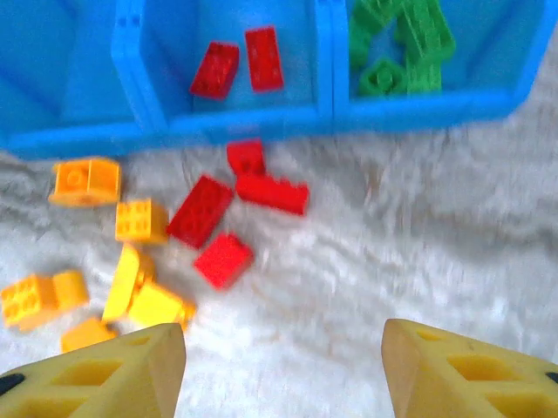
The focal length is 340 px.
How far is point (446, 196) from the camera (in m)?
0.307
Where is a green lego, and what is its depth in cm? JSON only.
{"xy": [384, 78], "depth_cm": 30.1}
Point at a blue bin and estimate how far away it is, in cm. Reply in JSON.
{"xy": [502, 35], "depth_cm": 27.0}
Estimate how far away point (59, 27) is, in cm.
37.9
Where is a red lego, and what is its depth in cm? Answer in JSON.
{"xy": [193, 225], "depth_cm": 30.4}
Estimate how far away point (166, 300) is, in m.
0.274
